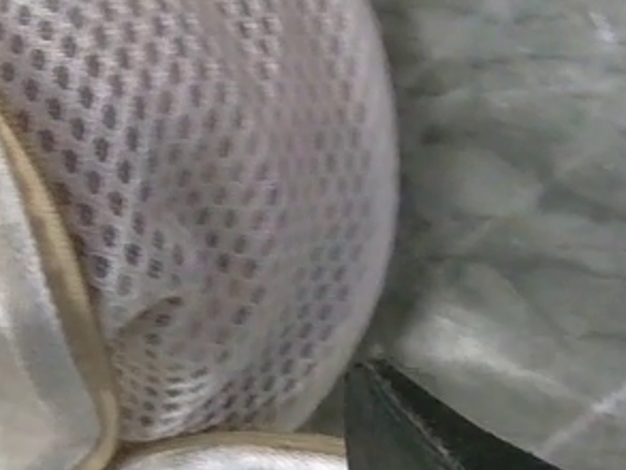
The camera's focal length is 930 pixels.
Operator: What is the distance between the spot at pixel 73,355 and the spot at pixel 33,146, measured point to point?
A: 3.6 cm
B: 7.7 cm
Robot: A: 3.6 cm
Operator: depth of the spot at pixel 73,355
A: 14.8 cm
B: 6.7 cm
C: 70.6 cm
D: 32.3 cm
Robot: A: 14.8 cm
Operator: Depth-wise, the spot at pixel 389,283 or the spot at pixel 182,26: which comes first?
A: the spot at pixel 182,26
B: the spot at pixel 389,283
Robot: A: the spot at pixel 182,26
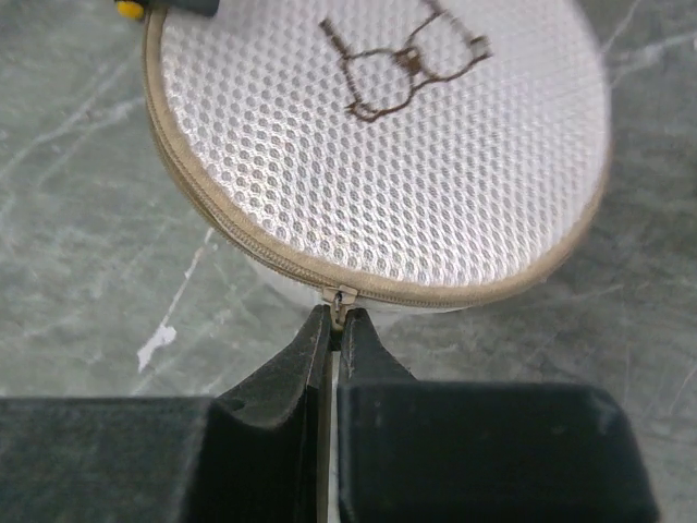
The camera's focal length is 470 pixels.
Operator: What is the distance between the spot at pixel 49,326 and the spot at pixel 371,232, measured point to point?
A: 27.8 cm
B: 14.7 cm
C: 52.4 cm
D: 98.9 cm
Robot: A: 27.8 cm
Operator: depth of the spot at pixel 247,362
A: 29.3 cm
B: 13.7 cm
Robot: A: 29.3 cm
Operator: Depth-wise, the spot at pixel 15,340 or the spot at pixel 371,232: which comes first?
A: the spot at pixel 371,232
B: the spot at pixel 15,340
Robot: A: the spot at pixel 371,232
